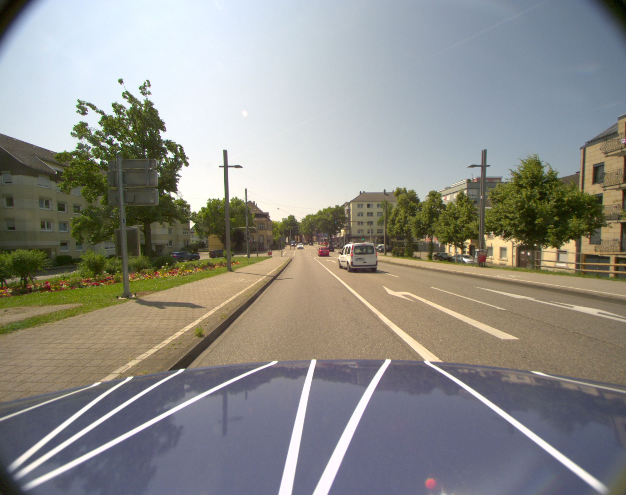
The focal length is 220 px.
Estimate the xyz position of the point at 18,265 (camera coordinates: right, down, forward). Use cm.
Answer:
(-1081, 56, 804)

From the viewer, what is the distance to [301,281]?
1127 centimetres

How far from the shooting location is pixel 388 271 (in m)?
14.8

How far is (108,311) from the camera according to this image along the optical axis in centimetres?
544

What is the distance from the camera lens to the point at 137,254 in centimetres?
1440

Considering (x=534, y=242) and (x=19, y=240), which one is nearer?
(x=534, y=242)

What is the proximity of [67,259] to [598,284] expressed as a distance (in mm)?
48652

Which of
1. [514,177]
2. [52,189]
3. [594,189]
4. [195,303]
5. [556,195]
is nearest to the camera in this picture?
[195,303]

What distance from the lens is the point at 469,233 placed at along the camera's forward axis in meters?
20.1

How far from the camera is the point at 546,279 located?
9.56 meters

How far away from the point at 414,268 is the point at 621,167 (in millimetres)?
18885

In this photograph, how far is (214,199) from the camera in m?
52.5

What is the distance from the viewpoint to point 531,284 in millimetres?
8787

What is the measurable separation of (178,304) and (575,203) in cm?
2126

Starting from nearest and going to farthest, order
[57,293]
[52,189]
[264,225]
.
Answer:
[57,293] < [52,189] < [264,225]

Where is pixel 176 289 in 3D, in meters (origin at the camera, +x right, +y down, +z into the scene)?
(-5.27, 1.50, 8.39)

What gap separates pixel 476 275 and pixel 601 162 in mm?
20142

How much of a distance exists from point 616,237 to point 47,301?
35.2 m

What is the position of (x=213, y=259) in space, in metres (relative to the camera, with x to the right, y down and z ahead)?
(-16.51, 1.52, 36.06)

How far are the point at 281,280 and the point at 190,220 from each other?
16489 mm

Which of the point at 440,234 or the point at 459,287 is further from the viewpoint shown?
the point at 440,234

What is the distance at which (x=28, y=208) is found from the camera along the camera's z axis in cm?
2602

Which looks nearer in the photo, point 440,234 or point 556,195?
point 556,195
